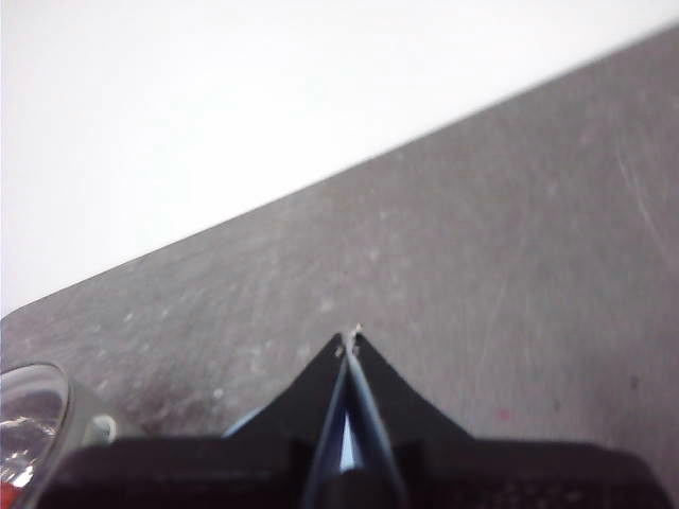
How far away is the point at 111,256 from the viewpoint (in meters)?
0.922

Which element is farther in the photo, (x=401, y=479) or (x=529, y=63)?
(x=529, y=63)

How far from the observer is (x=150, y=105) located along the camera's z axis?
2.478 ft

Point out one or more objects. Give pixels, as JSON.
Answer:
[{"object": "blue plate", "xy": [347, 439]}]

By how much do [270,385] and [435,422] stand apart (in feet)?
1.370

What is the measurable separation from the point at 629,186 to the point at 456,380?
265 millimetres

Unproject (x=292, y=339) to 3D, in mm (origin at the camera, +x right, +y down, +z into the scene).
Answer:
(-61, 94, 519)

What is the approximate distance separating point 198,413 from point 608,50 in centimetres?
74.1

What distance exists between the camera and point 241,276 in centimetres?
68.0

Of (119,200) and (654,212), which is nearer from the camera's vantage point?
(654,212)

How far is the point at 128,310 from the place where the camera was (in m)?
0.756

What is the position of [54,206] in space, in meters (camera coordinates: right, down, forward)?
(-0.525, -0.084, 0.860)

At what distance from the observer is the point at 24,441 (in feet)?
1.466

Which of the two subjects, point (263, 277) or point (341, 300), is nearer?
point (341, 300)

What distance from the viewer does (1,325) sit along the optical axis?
95.8 centimetres

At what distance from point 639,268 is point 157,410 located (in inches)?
19.33

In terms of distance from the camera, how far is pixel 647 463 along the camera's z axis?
284 millimetres

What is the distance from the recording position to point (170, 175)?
0.824 meters
